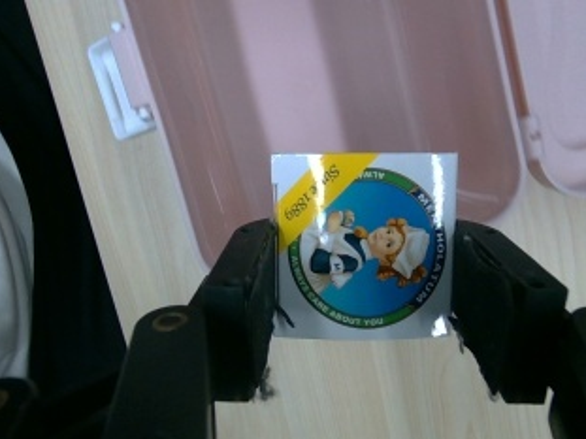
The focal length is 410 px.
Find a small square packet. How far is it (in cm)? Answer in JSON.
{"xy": [364, 204], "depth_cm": 9.7}
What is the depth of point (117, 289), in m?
0.308
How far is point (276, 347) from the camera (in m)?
0.321
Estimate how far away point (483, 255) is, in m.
0.086
